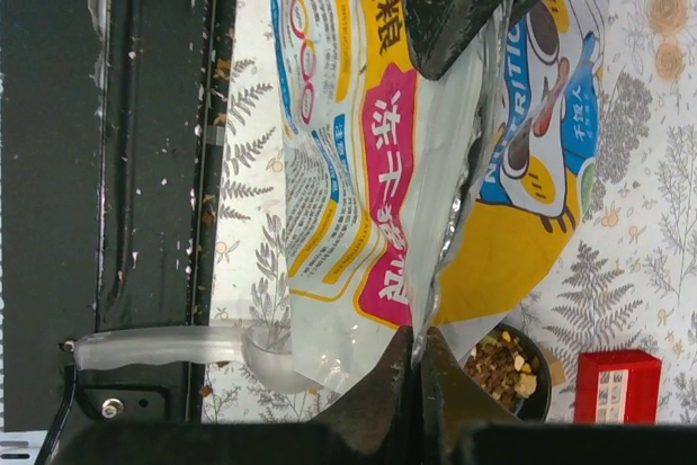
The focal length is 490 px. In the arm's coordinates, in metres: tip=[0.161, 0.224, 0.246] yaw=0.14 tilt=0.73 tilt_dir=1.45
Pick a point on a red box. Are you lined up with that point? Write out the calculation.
Red box: at (617, 374)
Going straight down, the gripper lands at: (351, 247)
Offset right in the image ≈ 0.228 m
Offset up in the image ≈ -0.116 m
Image right, in the arm's axes = (cos(yaw), sin(yaw)) = (cos(0.14), sin(0.14)) = (0.990, 0.140)
Image up, in the arm's axes = (-sin(yaw), cos(yaw)) = (-0.140, 0.990)
Move = offset right × image right + offset up × image up = 0.228 × (0.990, 0.140) + (-0.116) × (-0.140, 0.990) = (0.242, -0.083) m
Target = tip + move = (0.161, 0.224) + (0.242, -0.083) = (0.403, 0.141) m
Distance to move = √(0.242² + (-0.083)²) = 0.256 m
Lined up (within 0.02 m)? 0.256 ≥ 0.02, so no
